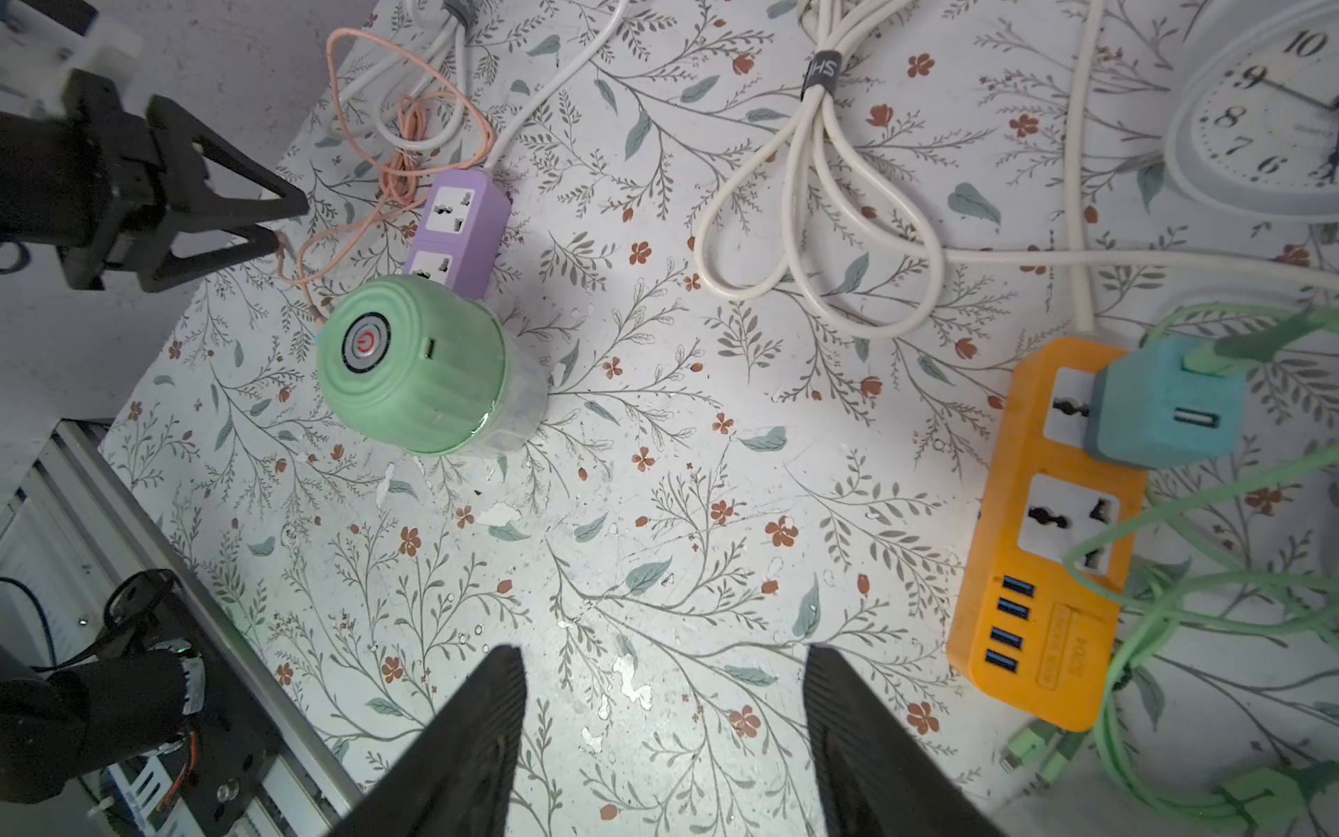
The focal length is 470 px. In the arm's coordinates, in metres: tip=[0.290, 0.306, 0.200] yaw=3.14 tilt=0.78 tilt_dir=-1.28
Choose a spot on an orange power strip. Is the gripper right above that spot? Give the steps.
Orange power strip: at (1052, 536)
Where the gripper would land: (757, 597)
Offset right in the picture ≈ 0.135 m
Offset up in the picture ≈ 0.029 m
Picture right, in the arm's axes = (cos(yaw), sin(yaw)) = (cos(3.14), sin(3.14)) = (-1.000, 0.002)
Picture up, in the arm's axes = (-sin(yaw), cos(yaw)) = (-0.002, -1.000)
Move = offset right × picture right + offset up × picture up = 0.135 × (-1.000, 0.002) + 0.029 × (-0.002, -1.000) = (-0.135, -0.029) m
Target = tip + move = (0.290, 0.306) + (-0.135, -0.029) = (0.155, 0.277) m
Distance to move = √((-0.135)² + (-0.029)²) = 0.138 m
Lined up (within 0.02 m)? 0.138 ≥ 0.02, so no
